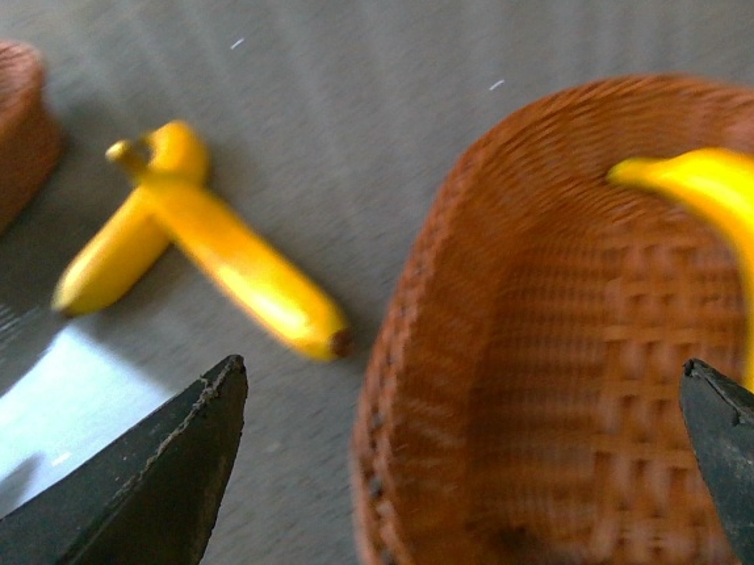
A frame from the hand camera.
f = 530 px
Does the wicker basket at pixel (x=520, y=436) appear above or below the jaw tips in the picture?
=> Below.
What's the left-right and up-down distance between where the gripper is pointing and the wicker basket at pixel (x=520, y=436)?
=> 4 centimeters right; 14 centimeters down.
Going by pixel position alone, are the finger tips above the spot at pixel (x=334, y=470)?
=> Yes.
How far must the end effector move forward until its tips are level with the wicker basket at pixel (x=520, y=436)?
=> 10 centimeters.
